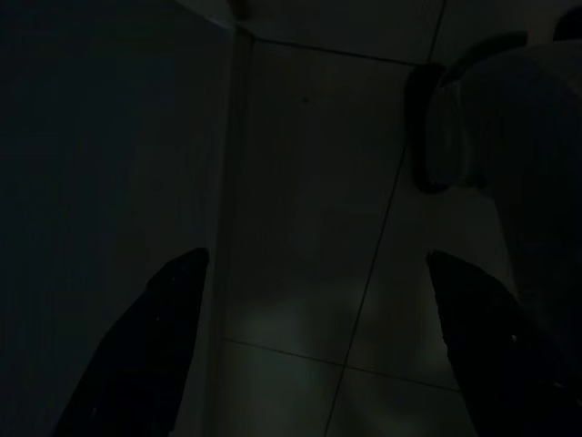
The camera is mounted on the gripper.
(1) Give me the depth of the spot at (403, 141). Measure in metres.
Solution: 0.568m
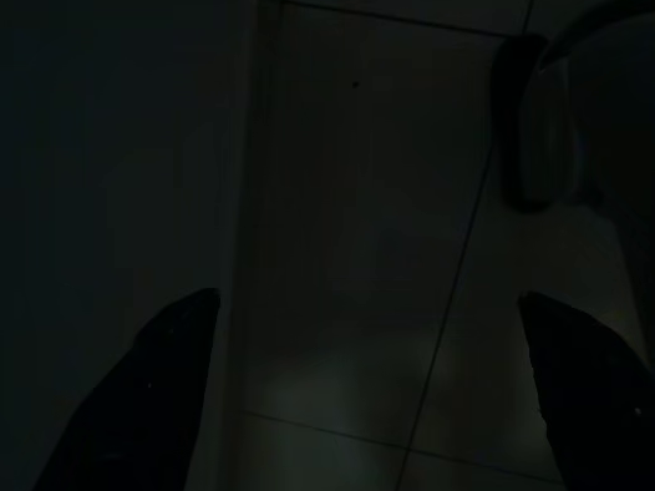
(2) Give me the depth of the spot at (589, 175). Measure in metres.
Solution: 0.199m
